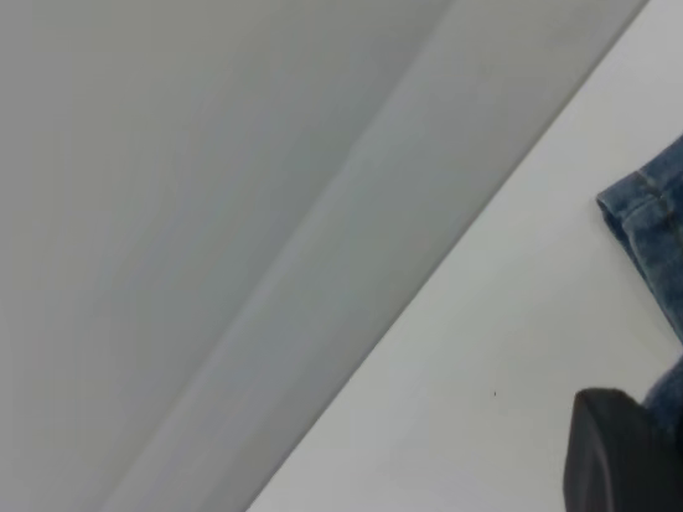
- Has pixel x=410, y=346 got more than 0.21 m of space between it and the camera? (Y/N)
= Y.
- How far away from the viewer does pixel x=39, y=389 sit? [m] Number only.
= 0.366
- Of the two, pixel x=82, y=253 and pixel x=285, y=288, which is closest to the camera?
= pixel x=82, y=253
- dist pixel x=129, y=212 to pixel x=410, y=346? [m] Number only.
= 0.140
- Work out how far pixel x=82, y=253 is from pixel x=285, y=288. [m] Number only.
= 0.104
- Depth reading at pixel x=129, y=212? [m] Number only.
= 0.336
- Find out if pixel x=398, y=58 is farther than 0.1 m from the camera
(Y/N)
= Y.
